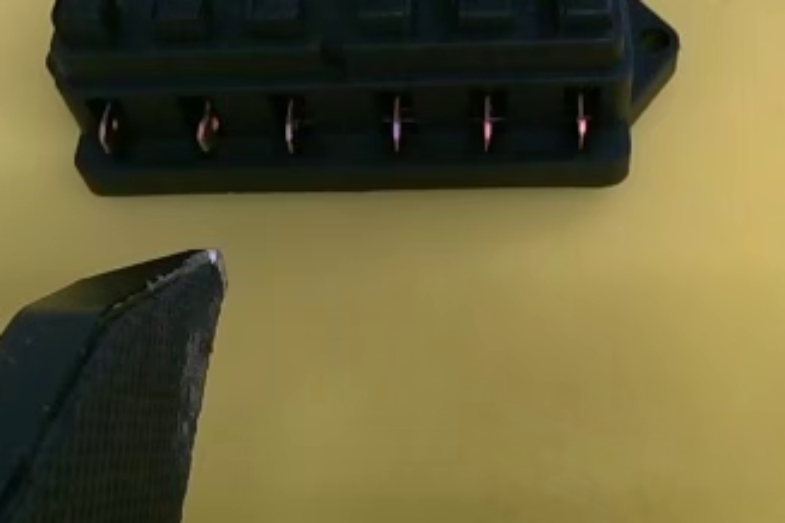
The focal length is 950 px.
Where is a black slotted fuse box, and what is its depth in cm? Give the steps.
Position in the image: (236, 53)
Endpoints: (53, 44), (675, 36)
Apparent size = sqrt((675 - 53)**2 + (44 - 36)**2) = 622 px
Real size ~ 10.2 cm
Distance from the camera = focal length * real size / apparent size = 950 * 10.2 / 622 = 15.6 cm
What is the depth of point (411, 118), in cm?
15.1
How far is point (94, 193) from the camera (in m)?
0.161
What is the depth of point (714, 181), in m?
0.157
